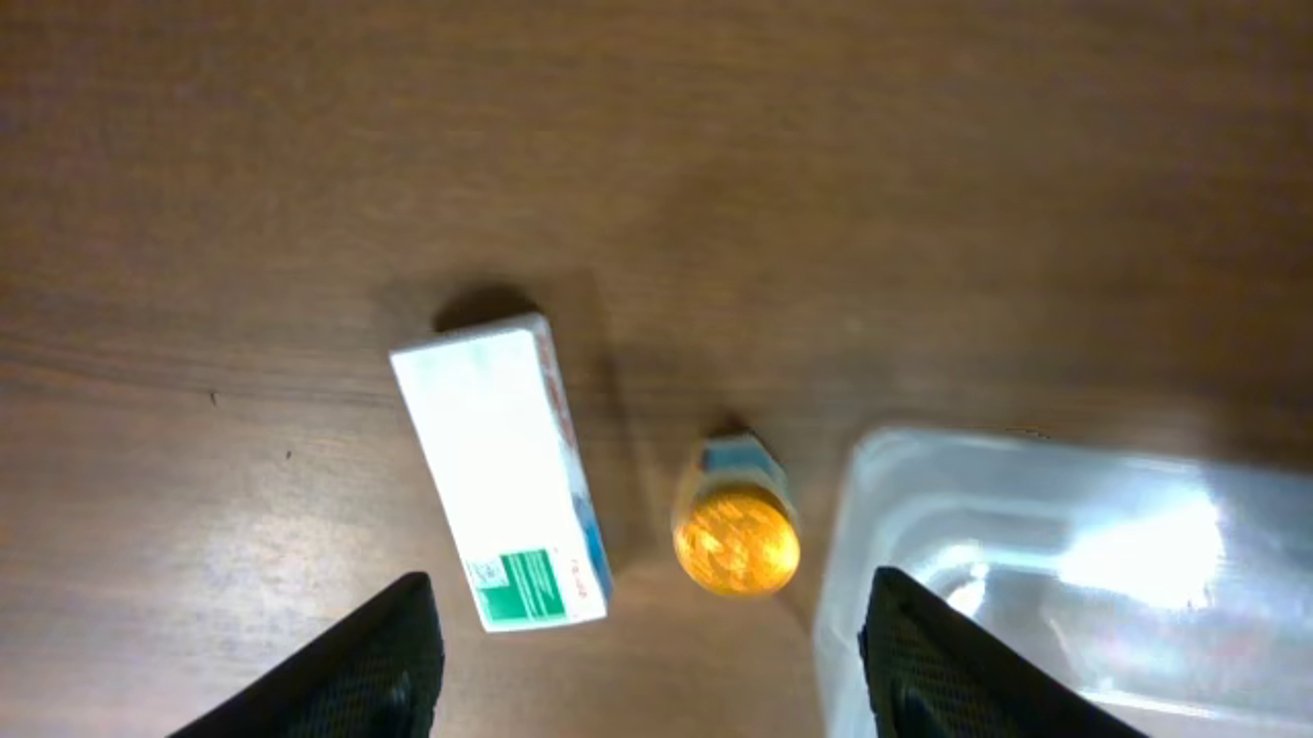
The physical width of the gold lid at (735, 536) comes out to 4 cm.
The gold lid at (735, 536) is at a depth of 22 cm.
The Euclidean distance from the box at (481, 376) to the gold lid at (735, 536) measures 10 cm.
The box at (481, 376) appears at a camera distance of 24 cm.
